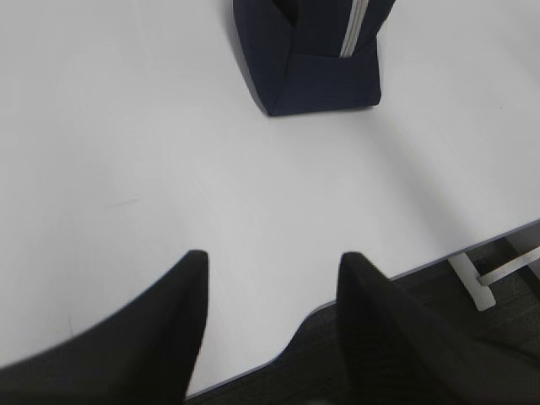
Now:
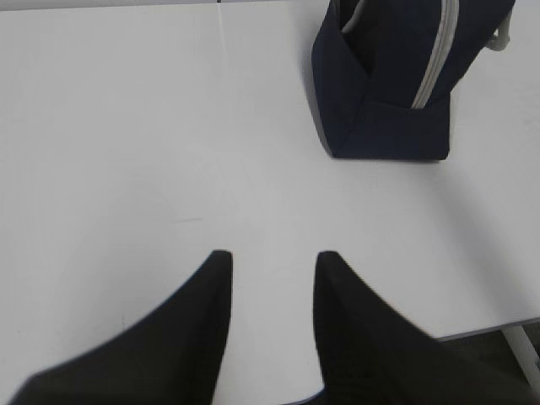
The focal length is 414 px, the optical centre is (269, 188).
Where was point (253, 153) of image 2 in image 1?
[186, 123]
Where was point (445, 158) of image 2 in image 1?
[377, 103]
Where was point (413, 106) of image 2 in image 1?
[342, 55]
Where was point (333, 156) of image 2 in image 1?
[269, 115]
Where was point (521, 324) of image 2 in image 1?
[463, 251]
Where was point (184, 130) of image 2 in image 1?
[106, 107]
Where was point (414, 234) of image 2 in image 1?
[357, 183]
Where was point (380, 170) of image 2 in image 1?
[317, 124]
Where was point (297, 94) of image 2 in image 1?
[223, 54]
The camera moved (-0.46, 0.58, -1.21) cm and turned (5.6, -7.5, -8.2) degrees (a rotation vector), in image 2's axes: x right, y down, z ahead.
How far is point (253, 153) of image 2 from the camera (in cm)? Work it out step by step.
Same point in image 1: (186, 123)
Lens distortion: small
With the camera's turn undone = (186, 123) rotated by (-5.6, 7.5, 8.2) degrees = (249, 158)
Shift in y = 158 - 153 = 5 px, too small to triangulate
Estimated depth ≈ 48.9 cm
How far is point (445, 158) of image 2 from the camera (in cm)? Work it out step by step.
Same point in image 1: (377, 103)
Lens distortion: small
With the camera's turn undone = (377, 103) rotated by (-5.6, 7.5, 8.2) degrees = (444, 162)
Shift in y = 162 - 158 = 4 px, too small to triangulate
Estimated depth ≈ 48.3 cm
